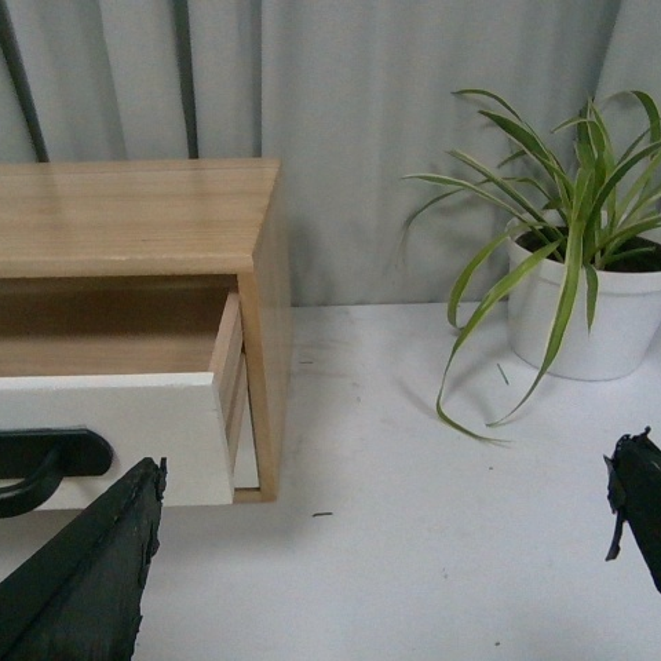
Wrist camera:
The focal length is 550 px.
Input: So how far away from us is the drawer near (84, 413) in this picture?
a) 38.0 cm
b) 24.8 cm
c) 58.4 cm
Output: b) 24.8 cm
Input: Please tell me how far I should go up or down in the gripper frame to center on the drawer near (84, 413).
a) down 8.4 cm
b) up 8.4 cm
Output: a) down 8.4 cm
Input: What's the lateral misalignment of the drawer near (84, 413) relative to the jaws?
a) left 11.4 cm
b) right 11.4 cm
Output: a) left 11.4 cm
